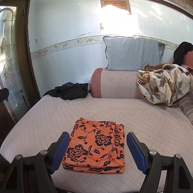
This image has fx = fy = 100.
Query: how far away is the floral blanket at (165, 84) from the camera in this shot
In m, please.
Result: About 0.552 m
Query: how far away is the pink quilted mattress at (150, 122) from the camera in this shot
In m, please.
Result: About 0.495 m
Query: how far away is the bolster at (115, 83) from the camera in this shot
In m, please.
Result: About 0.813 m
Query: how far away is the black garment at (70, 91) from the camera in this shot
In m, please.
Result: About 0.810 m
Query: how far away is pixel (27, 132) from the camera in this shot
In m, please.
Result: About 0.457 m
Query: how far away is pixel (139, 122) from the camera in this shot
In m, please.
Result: About 0.501 m
